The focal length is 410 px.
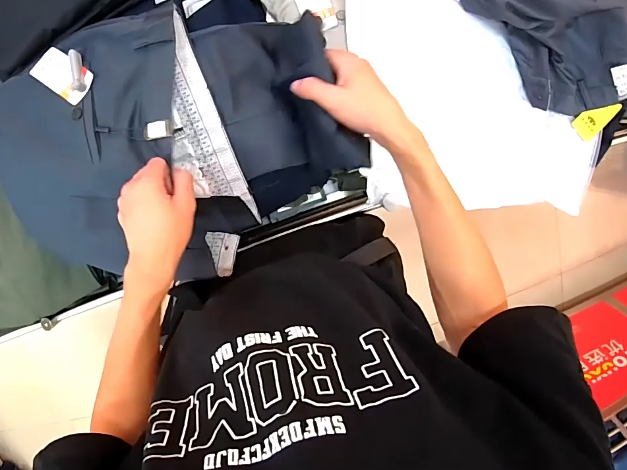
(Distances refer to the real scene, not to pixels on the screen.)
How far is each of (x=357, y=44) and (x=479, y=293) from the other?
0.341m

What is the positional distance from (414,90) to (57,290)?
598mm

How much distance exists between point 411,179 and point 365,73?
109 millimetres

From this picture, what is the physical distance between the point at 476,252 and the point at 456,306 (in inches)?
2.23

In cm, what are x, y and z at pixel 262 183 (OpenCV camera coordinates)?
(-6.0, -6.2, 48.0)

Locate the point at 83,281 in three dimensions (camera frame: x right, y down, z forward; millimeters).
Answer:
(-353, 67, 554)

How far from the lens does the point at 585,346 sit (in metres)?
1.141

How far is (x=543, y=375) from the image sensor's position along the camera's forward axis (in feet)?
0.868

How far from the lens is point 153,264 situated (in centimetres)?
37.2

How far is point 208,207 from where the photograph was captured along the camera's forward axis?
0.477m

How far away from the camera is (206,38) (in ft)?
1.395

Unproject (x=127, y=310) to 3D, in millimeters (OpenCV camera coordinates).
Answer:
(-183, 73, 367)

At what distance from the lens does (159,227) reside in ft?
1.235

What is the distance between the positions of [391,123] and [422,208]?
87 mm

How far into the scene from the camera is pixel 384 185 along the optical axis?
56.9cm

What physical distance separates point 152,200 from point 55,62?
236 millimetres

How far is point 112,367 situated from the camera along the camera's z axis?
0.353 meters

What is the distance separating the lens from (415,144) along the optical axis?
1.176 feet
